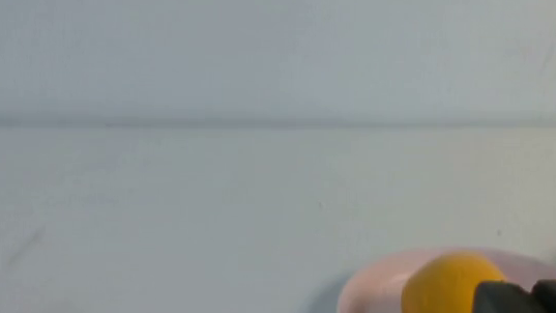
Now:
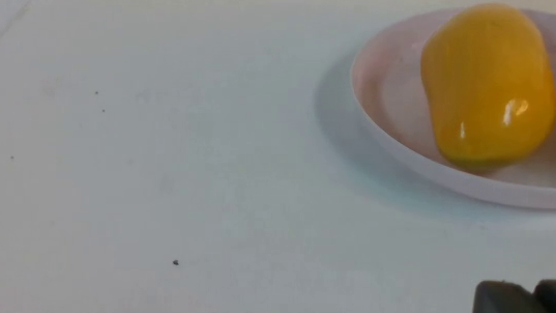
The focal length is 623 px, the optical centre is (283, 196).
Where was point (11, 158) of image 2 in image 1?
out of view
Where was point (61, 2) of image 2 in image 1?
[73, 228]
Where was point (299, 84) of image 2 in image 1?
out of view
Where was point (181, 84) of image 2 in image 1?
[180, 312]
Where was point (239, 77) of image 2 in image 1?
[234, 305]
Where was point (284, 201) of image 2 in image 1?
out of view
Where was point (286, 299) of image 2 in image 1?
out of view
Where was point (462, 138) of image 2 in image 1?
out of view
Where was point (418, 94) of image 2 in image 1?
out of view
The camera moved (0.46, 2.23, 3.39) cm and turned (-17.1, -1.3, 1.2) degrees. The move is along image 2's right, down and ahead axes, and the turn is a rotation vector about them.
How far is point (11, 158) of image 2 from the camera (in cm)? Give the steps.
Same point in image 1: out of view, so can't triangulate
Estimated depth: about 34.0 cm
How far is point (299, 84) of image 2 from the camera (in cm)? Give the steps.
Same point in image 1: out of view, so can't triangulate
Estimated depth: about 38.9 cm
